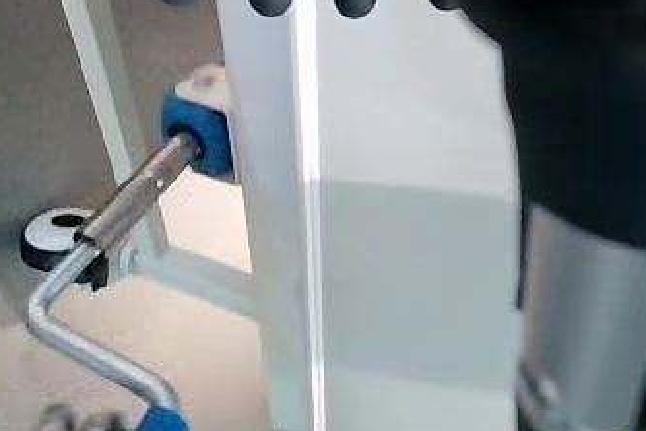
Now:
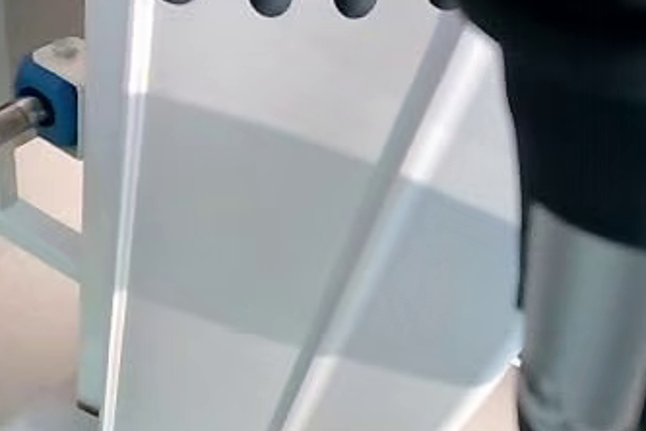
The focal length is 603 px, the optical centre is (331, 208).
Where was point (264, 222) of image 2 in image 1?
[477, 204]
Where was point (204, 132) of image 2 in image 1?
[390, 118]
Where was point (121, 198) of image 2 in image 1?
[303, 214]
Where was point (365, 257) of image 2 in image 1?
hidden
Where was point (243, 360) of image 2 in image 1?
[468, 365]
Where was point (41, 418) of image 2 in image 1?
out of view
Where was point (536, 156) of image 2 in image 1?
on the gripper
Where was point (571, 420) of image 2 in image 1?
on the gripper
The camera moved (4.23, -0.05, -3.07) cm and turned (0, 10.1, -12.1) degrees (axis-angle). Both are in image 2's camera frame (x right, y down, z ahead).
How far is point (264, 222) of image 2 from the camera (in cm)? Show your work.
Match in image 1: (477, 204)
Lens distortion: small
Corrected for the turn = (477, 204) rotated by (0, -10.1, 12.1) degrees = (366, 223)
Parallax in x = 366 - 264 = 102 px
Pixels from centre = 366 - 331 = 35 px
Depth = (focal length · move right - pixels from centre · move ahead) / parallax = (603 · 4.23 - 35 · (-3.07)) / 102 = (2550.69 - (-107.45)) / 102 = 2658.14 / 102 = 26.1 cm
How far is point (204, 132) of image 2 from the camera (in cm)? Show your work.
Match in image 1: (390, 118)
Lens distortion: small
Corrected for the turn = (390, 118) rotated by (0, -10.1, 12.1) degrees = (302, 122)
Parallax in x = 302 - 204 = 98 px
Pixels from centre = 302 - 331 = -29 px
Depth = (focal length · move right - pixels from centre · move ahead) / parallax = (603 · 4.23 - (-29) · (-3.07)) / 98 = (2550.69 - 89.03) / 98 = 2461.66 / 98 = 25.1 cm
